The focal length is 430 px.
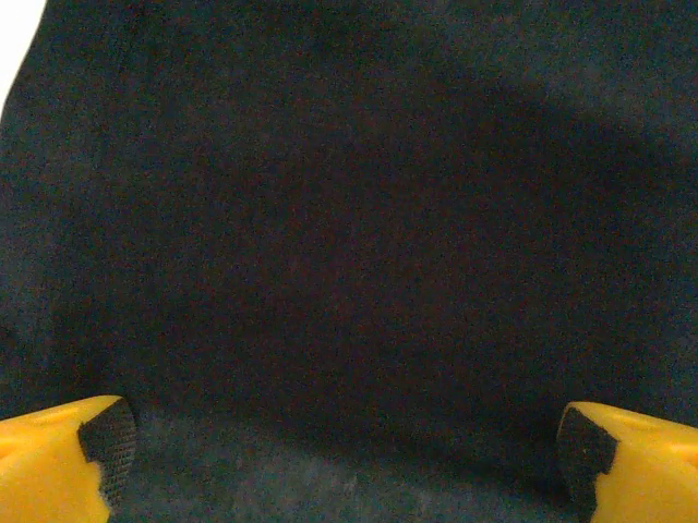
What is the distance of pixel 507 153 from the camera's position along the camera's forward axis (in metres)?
0.10

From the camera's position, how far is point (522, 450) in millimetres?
100

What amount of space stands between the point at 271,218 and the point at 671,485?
3.39 inches

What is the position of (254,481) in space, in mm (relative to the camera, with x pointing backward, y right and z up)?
(-102, -21, -52)

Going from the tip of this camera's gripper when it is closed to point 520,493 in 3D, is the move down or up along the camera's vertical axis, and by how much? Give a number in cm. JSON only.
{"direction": "down", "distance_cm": 2.0}

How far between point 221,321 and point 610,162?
0.314 ft

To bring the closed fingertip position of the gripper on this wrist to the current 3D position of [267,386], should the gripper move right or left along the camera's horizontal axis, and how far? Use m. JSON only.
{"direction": "left", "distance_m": 0.018}

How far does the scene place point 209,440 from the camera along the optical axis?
0.10 m

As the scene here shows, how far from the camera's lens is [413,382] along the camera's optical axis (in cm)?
10.0

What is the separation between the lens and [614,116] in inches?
3.75

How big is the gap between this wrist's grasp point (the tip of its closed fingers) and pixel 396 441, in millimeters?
16

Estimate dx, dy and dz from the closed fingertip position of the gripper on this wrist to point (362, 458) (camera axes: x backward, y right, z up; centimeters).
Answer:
(-0.7, 0.4, -1.1)

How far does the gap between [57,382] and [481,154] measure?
11.3 centimetres

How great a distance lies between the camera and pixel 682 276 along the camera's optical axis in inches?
3.82

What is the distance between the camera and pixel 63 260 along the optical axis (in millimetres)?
100

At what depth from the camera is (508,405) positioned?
3.93 inches

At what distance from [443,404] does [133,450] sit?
7.1cm

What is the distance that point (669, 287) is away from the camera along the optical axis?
0.10m

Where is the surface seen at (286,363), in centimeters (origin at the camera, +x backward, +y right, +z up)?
(-10.0, -1.3, -2.3)

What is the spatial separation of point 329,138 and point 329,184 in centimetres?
1.0

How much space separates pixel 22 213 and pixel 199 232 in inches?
1.65

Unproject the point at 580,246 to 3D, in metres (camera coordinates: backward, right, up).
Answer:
(-0.097, 0.055, 0.004)
